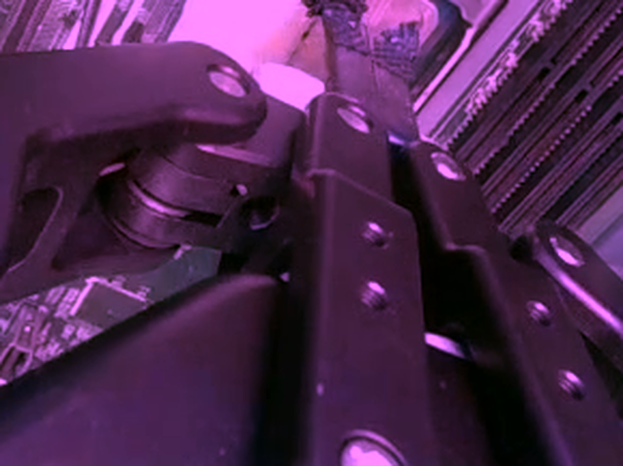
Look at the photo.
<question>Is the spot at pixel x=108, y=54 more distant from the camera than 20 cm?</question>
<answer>Nope.</answer>
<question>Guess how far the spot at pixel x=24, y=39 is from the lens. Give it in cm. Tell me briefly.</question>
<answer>Somewhere near 16.5 cm.</answer>
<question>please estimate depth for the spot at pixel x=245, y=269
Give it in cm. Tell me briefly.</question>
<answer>About 11.1 cm from the camera.</answer>
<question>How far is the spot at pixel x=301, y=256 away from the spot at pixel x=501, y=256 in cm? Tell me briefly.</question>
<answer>Straight line: 3.1 cm.</answer>
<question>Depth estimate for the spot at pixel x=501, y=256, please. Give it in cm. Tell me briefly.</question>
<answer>Approximately 10.9 cm.</answer>
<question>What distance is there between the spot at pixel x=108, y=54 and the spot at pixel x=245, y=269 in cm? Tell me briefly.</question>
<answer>Just about 3.2 cm.</answer>
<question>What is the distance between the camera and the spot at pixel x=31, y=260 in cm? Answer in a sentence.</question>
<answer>That's 9.5 cm.</answer>
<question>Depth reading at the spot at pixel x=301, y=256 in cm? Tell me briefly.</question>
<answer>About 9.0 cm.</answer>
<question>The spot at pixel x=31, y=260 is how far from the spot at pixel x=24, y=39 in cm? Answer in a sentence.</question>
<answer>It comes to 8.5 cm.</answer>
